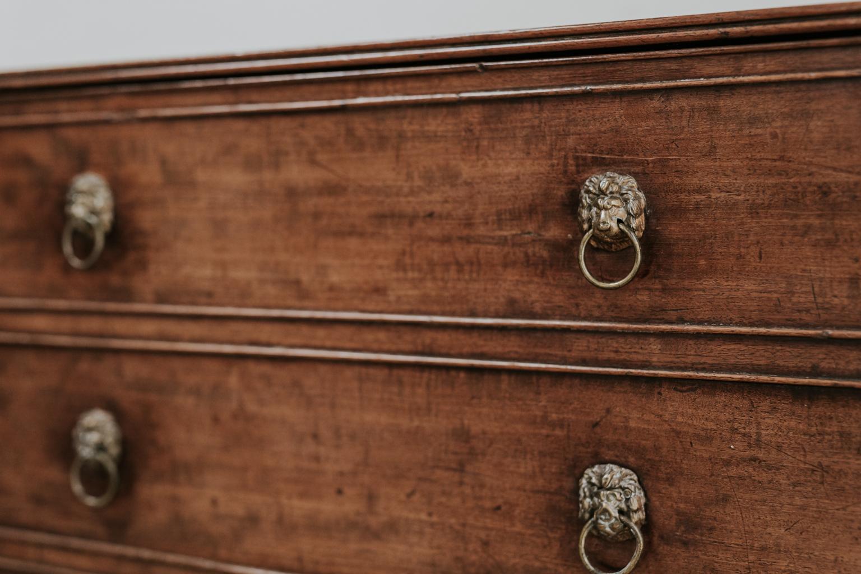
the tarnished brass hardware at <611, 220> camera depth ... 53.5 cm
the tarnished brass hardware at <611, 220> breadth ... 4.0 cm
object length the tarnished brass hardware at <611, 220> ... 6.9 cm
